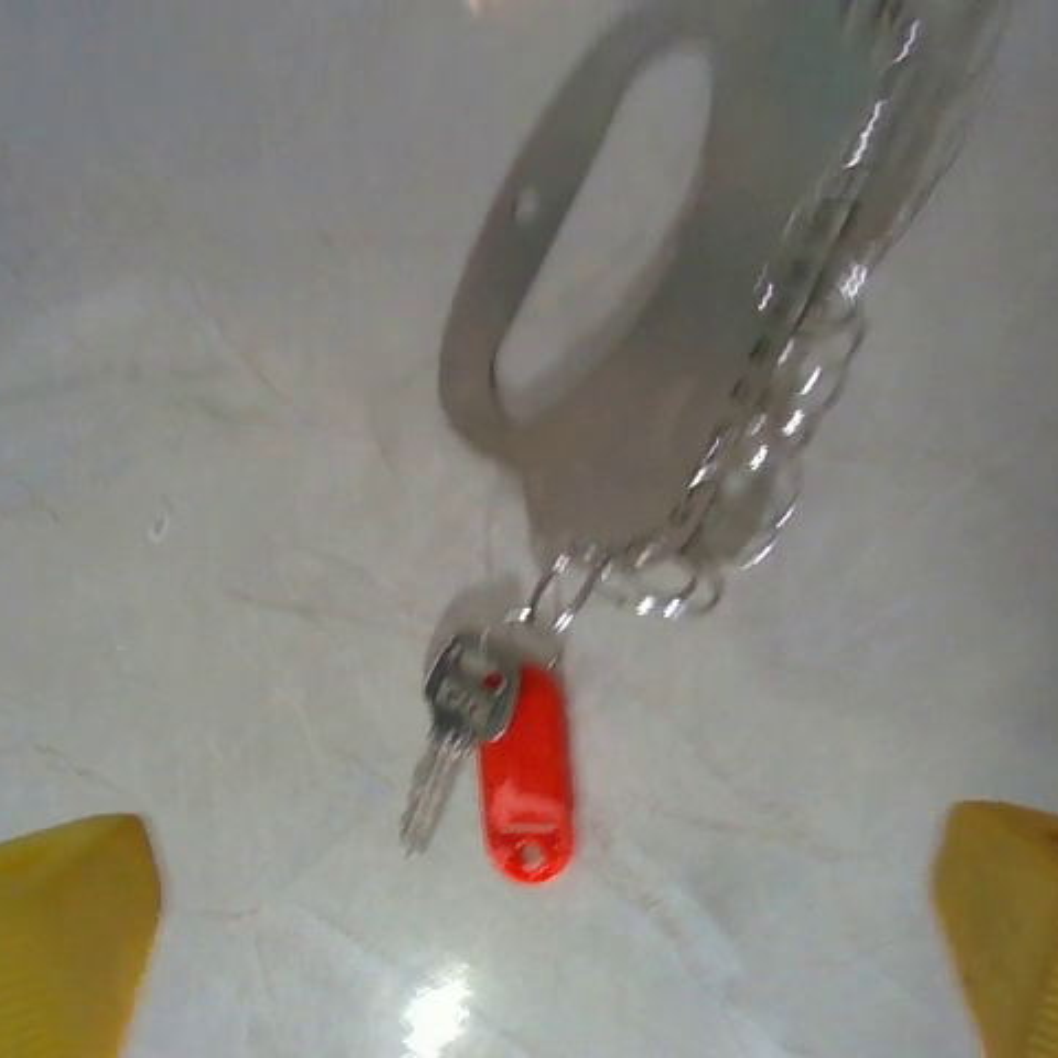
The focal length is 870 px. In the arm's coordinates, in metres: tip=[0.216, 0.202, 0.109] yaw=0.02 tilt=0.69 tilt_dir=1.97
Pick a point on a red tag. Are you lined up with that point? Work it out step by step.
Red tag: pixel (527, 783)
Going straight down, the gripper lands at: (680, 768)
Gap right in the picture ≈ -0.033 m
Gap up in the picture ≈ -0.003 m
Picture right, in the arm's axes = (cos(yaw), sin(yaw)) = (cos(0.02), sin(0.02)) = (1.000, 0.020)
Picture up, in the arm's axes = (-sin(yaw), cos(yaw)) = (-0.020, 1.000)
Move = gap right × picture right + gap up × picture up = -0.033 × (1.000, 0.020) + (-0.003) × (-0.020, 1.000) = (-0.033, -0.004) m
Goal = tip + move = (0.216, 0.202) + (-0.033, -0.004) = (0.183, 0.198) m
Length of the move = √((-0.033)² + (-0.004)²) = 0.033 m
Lined up (within 0.02 m)? 0.033 ≥ 0.02, so no
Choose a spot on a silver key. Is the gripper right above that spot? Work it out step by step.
Silver key: pixel (474, 682)
Going straight down, the gripper lands at: (680, 768)
Gap right in the picture ≈ -0.047 m
Gap up in the picture ≈ 0.019 m
Picture right, in the arm's axes = (cos(yaw), sin(yaw)) = (cos(0.02), sin(0.02)) = (1.000, 0.020)
Picture up, in the arm's axes = (-sin(yaw), cos(yaw)) = (-0.020, 1.000)
Move = gap right × picture right + gap up × picture up = -0.047 × (1.000, 0.020) + 0.019 × (-0.020, 1.000) = (-0.047, 0.018) m
Goal = tip + move = (0.216, 0.202) + (-0.047, 0.018) = (0.169, 0.220) m
Length of the move = √((-0.047)² + 0.018²) = 0.050 m
Lined up (within 0.02 m)? 0.050 ≥ 0.02, so no
